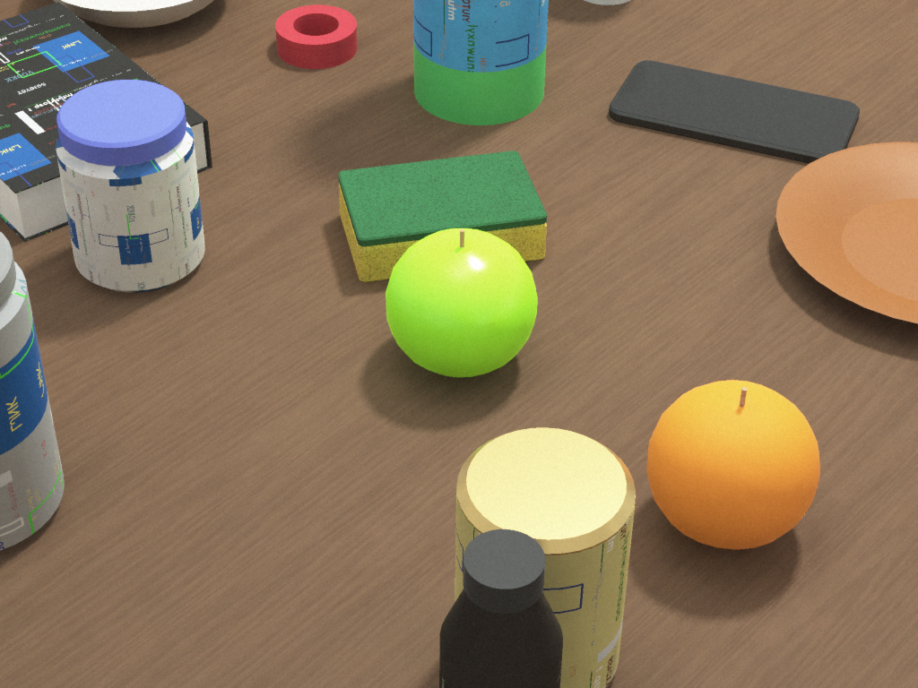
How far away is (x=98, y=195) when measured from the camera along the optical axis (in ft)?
3.035

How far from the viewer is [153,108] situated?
3.066 ft

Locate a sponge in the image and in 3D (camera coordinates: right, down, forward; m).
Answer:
[437,203], at (-0.013, -0.082, 0.989)

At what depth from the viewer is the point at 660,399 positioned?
2.974ft

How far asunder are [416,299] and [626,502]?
0.730 feet

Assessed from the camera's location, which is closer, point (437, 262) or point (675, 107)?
point (437, 262)

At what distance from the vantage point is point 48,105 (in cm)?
106.2

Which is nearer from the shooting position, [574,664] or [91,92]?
[574,664]

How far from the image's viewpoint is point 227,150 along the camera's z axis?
42.89 inches

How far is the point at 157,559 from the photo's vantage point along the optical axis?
0.813m

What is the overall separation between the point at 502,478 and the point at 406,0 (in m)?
0.629

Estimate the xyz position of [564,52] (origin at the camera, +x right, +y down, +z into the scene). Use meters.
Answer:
(0.074, -0.204, 1.189)

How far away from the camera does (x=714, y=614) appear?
79.0 cm

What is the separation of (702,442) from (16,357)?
1.026 feet

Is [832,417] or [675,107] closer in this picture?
[832,417]

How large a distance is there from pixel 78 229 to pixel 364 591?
29.1 centimetres

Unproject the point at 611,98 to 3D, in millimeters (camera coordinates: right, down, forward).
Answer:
(103, -165, 1142)

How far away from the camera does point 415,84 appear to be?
3.721 ft
